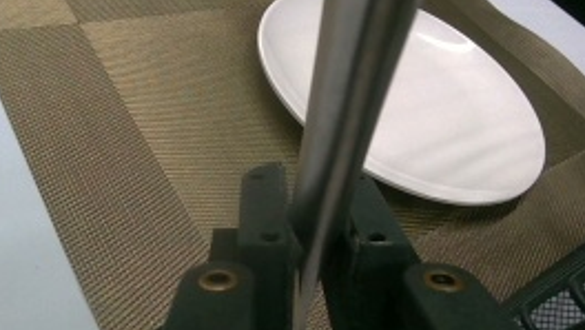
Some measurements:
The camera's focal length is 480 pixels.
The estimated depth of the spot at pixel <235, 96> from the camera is 11.1 in.
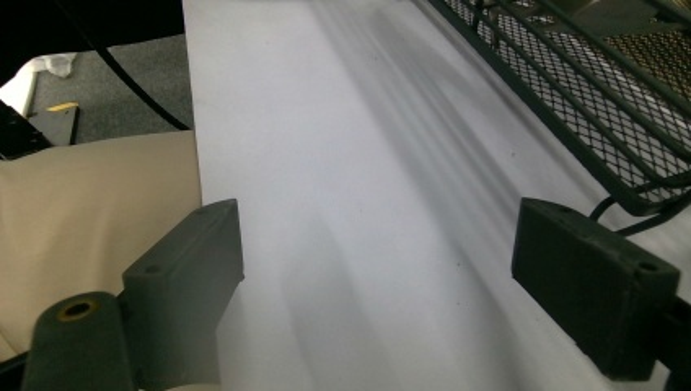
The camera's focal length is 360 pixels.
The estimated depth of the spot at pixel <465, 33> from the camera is 5.9 in.
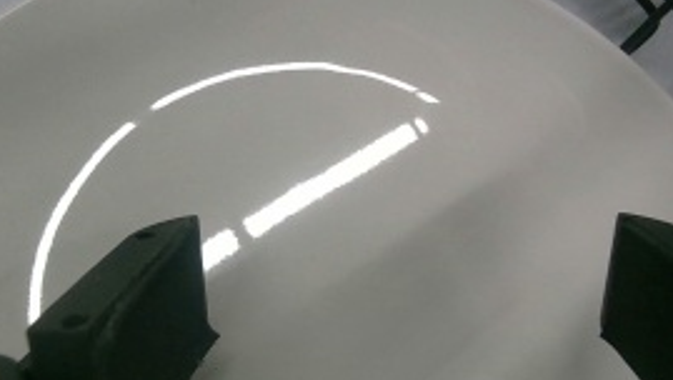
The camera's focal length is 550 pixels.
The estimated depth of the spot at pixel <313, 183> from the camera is 5.5 in.
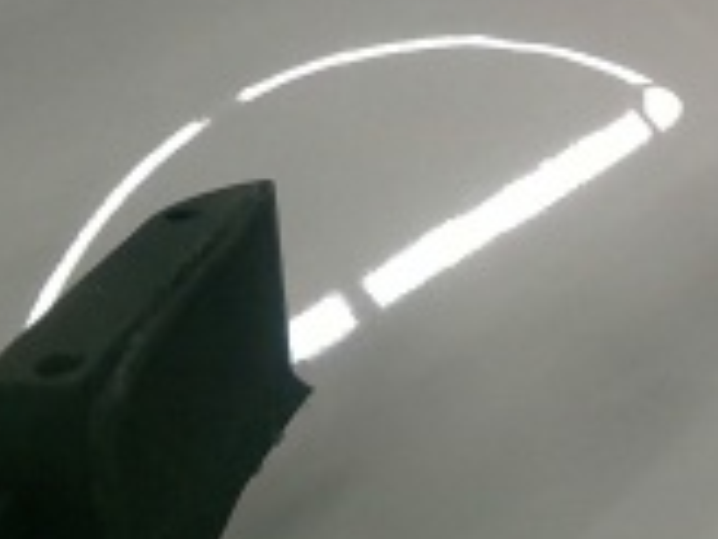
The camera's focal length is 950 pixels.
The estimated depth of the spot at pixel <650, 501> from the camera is 5.2 in.
